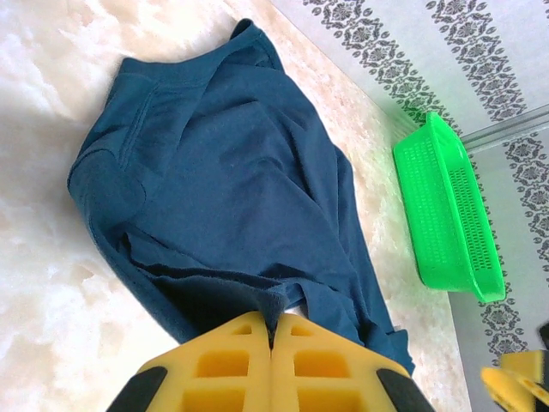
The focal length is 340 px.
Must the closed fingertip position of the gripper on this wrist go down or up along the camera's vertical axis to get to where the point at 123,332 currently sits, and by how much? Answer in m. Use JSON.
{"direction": "down", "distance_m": 0.050}

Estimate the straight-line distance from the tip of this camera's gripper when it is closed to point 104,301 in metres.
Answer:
0.175

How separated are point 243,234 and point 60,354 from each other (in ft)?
0.546

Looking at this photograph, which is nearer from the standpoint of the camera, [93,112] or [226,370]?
[226,370]

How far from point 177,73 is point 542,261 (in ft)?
2.586

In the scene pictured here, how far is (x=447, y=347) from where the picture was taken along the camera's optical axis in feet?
2.101

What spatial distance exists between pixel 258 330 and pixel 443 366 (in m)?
0.665

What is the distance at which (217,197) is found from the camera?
0.308 metres

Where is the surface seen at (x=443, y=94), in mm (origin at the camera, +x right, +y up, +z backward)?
(371, 241, -708)

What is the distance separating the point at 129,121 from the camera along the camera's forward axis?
0.860 feet

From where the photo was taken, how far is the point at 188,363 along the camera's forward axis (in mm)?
66

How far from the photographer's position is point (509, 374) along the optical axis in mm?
351

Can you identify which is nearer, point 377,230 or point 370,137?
point 377,230

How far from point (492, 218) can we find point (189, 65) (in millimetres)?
766

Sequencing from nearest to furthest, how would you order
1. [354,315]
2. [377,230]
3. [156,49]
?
[156,49] → [354,315] → [377,230]

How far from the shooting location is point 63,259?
215 mm

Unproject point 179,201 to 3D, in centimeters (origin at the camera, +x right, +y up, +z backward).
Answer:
(-7.3, 0.6, -27.9)

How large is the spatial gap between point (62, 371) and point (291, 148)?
28.8 cm

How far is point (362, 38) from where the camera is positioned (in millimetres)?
576

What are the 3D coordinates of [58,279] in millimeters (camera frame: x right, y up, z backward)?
(-132, -44, -210)

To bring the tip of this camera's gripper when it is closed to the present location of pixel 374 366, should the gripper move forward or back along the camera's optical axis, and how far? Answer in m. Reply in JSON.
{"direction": "back", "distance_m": 0.029}

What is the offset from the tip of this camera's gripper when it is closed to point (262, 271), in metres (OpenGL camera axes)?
(-0.007, -0.025, -0.227)

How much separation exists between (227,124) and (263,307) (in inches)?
10.59

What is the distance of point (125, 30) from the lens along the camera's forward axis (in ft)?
0.986

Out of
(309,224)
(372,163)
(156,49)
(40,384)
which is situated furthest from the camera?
(372,163)

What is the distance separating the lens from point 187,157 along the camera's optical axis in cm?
29.4

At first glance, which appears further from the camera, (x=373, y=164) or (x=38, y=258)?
(x=373, y=164)
